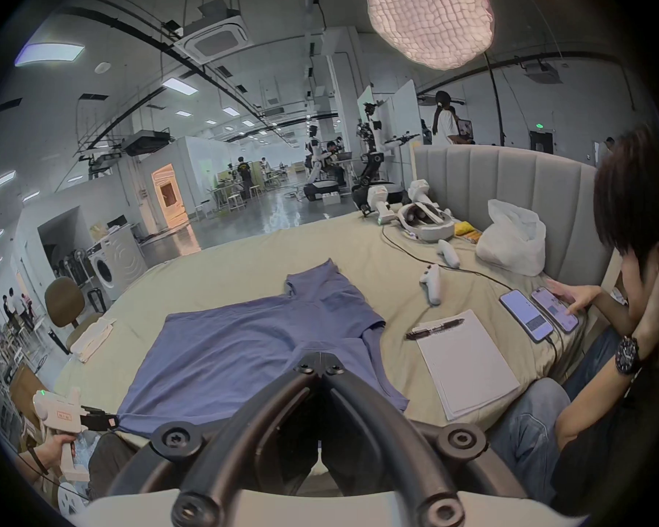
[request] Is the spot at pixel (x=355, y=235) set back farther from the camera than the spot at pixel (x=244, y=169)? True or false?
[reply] False.
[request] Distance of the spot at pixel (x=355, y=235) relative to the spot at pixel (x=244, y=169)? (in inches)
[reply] 256.6
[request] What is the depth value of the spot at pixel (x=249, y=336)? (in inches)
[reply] 18.0
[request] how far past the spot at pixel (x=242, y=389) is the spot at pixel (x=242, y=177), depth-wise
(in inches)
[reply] 223.0
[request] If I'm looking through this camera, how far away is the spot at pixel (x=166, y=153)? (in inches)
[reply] 189.9
